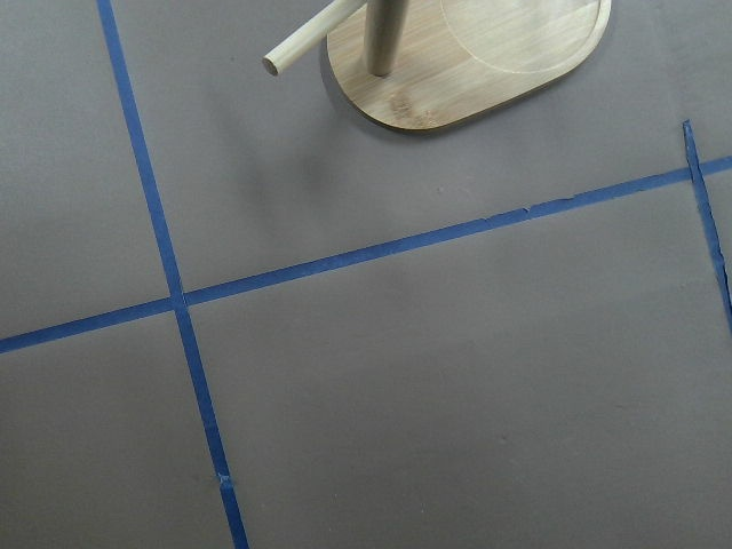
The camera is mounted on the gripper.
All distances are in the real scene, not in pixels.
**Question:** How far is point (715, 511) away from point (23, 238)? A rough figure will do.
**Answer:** 556 millimetres

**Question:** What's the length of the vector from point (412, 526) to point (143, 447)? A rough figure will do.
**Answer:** 205 millimetres

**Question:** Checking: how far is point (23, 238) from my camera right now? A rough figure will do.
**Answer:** 384 millimetres

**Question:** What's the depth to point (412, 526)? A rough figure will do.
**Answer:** 394 millimetres

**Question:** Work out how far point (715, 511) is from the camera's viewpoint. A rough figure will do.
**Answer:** 405 millimetres

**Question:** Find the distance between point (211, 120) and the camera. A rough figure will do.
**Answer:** 391 millimetres

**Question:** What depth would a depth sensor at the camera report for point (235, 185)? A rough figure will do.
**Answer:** 391 millimetres

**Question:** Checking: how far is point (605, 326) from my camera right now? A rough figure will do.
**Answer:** 403 millimetres

